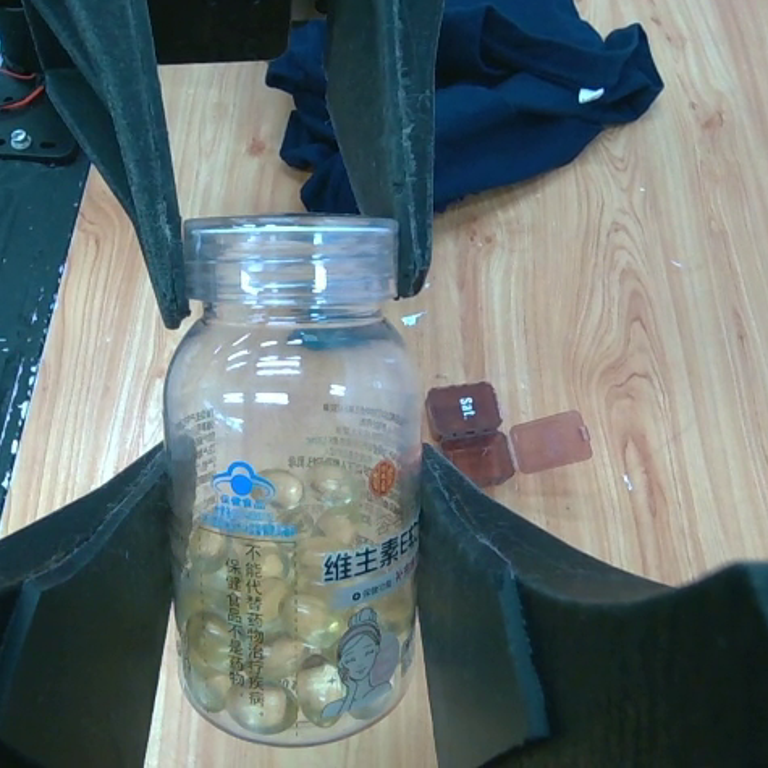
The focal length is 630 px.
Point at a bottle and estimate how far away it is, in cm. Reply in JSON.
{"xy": [291, 395], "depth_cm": 10.3}
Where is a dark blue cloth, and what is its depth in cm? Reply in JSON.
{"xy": [518, 52], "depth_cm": 40.5}
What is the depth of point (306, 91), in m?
0.42
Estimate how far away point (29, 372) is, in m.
0.37
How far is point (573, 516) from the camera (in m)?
0.35
